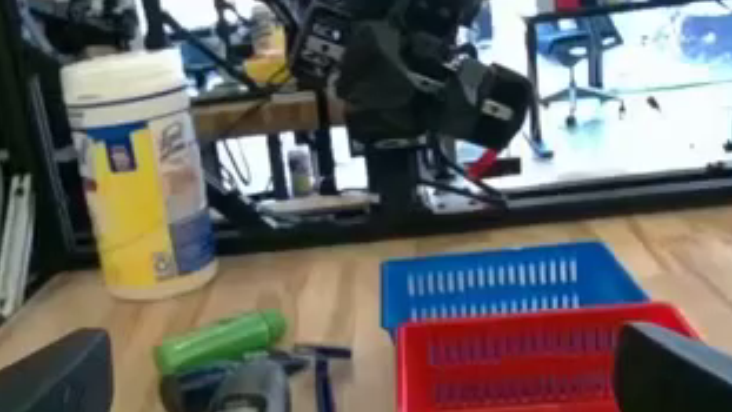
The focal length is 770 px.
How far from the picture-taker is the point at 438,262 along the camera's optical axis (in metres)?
0.55

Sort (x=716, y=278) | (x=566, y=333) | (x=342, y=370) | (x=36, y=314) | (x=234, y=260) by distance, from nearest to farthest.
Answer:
1. (x=566, y=333)
2. (x=342, y=370)
3. (x=716, y=278)
4. (x=36, y=314)
5. (x=234, y=260)

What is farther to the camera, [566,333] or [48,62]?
[48,62]

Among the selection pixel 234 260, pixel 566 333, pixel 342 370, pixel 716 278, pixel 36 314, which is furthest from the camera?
pixel 234 260

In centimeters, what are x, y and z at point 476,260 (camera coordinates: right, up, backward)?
(7.6, -3.8, -54.5)

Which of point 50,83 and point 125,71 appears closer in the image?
point 125,71

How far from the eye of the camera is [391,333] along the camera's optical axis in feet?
1.55

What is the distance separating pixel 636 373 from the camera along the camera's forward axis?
10.5 centimetres

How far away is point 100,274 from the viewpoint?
75.6 centimetres

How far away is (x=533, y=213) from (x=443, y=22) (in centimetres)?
25.6

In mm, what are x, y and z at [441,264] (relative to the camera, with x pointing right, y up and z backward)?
(52, -42, -545)

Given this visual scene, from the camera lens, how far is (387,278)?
0.52 meters

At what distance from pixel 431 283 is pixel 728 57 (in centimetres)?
405.8

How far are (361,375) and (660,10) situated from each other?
3.96 meters

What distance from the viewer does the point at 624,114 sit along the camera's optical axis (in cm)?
428.4

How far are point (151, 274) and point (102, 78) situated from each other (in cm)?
17.4

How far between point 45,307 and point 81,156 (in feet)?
0.48

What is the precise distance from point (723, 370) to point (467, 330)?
0.35m

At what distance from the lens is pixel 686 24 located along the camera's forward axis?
4.05 metres

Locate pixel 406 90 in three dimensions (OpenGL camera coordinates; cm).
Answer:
(2.9, 8.8, -59.9)

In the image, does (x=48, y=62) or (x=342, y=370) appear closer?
(x=342, y=370)

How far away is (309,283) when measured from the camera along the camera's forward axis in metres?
0.68

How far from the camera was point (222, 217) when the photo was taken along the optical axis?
30.89 inches
